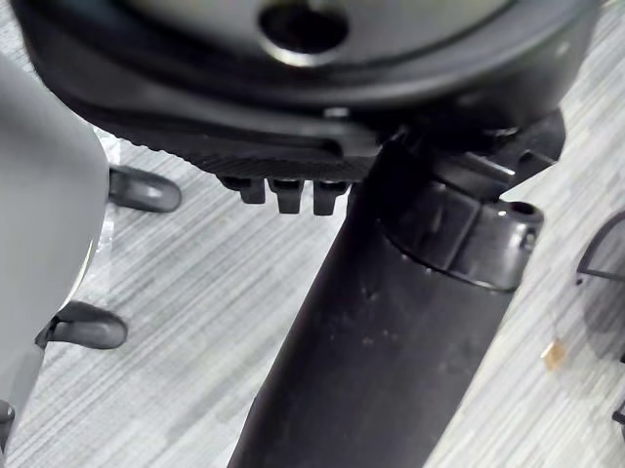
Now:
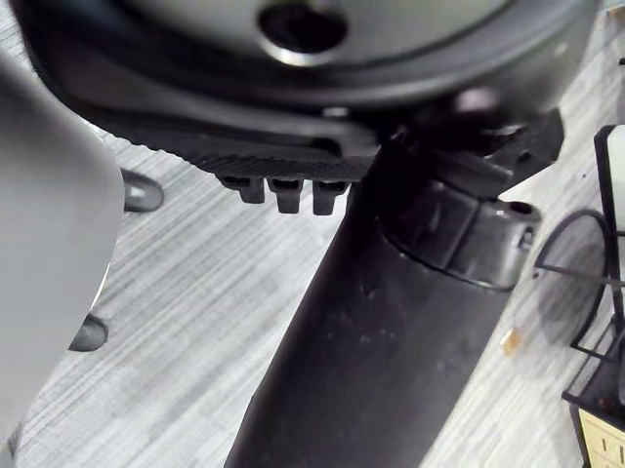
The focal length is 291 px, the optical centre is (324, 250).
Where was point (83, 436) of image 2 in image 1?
[102, 437]
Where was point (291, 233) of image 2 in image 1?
[308, 234]
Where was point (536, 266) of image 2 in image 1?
[579, 271]
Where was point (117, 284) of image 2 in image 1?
[137, 283]
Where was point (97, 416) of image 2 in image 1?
[116, 417]
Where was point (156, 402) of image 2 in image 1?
[174, 405]
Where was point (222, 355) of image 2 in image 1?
[239, 359]
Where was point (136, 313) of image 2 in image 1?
[155, 313]
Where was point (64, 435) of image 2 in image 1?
[84, 435]
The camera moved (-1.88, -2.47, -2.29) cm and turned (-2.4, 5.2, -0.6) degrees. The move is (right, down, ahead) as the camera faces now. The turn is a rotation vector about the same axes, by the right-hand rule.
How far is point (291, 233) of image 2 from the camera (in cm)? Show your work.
In image 1: (308, 234)
Lens distortion: small
Without the rotation = (308, 234) rotated by (2.4, -5.2, 0.6) degrees = (281, 221)
Disparity in y = 221 - 233 = -12 px
Pixels from centre = 221 - 250 = -29 px
Depth = (focal length · move down - pixels from centre · move ahead) / disparity = (291 · (-2.47) - (-29) · (-2.29)) / (-12) = (-718.77 - 66.41) / (-12) = -785.18 / (-12) = 65.4 cm
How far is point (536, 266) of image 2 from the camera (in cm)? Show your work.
In image 1: (579, 271)
Lens distortion: small
Without the rotation = (579, 271) rotated by (2.4, -5.2, 0.6) degrees = (535, 260)
Disparity in y = 260 - 266 = -6 px, too small to triangulate
Estimated depth ≈ 115.3 cm
